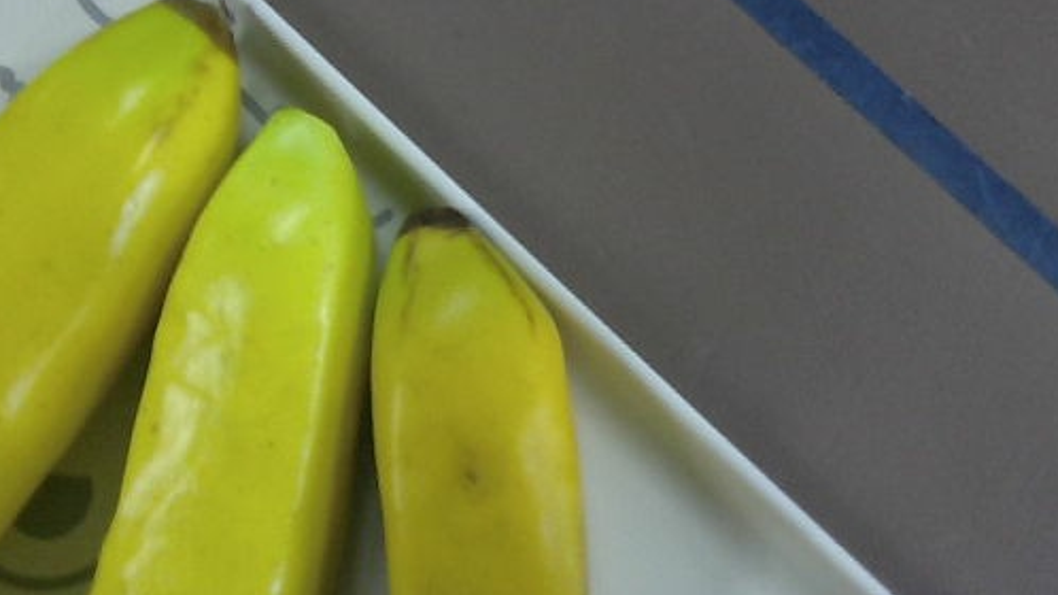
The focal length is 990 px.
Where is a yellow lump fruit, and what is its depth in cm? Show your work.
Pixel: (230, 513)
Edge pixels: (141, 401), (354, 460)
Apparent span = √((354 − 141)² + (460 − 401)²) = 221 px
Real span ≈ 3.5 cm
Depth = focal length × real span ÷ apparent span = 990 × 3.5 ÷ 221 = 15.7 cm
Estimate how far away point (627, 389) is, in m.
0.181
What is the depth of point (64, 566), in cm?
18.0
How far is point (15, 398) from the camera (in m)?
0.153
